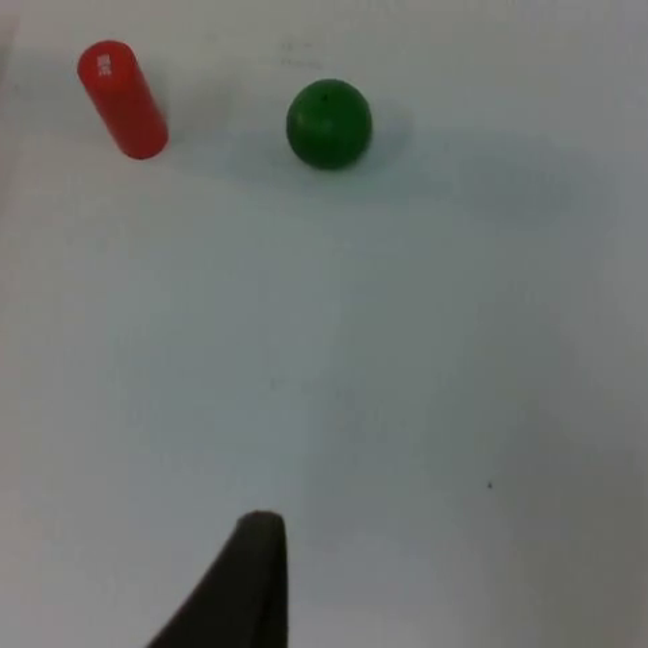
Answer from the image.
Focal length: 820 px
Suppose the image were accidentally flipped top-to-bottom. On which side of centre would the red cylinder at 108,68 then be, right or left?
Left
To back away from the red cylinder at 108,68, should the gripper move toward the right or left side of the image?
Right
